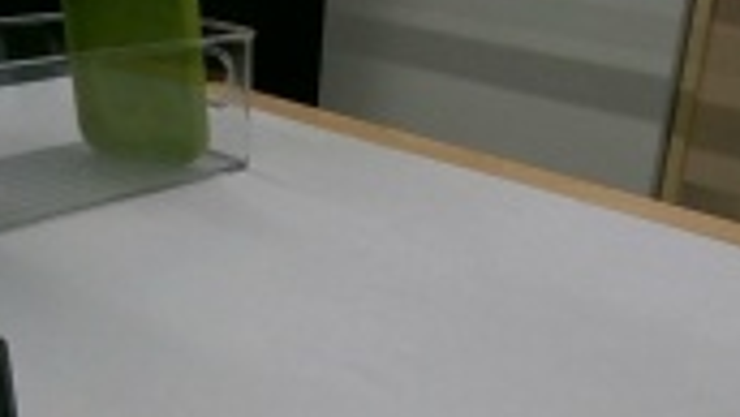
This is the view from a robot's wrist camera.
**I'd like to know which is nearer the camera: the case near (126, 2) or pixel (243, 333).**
pixel (243, 333)

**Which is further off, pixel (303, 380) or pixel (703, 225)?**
pixel (703, 225)

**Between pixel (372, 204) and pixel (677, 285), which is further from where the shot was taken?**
pixel (372, 204)

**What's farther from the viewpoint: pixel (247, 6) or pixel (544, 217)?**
pixel (247, 6)

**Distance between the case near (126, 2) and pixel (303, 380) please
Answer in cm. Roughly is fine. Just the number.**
27

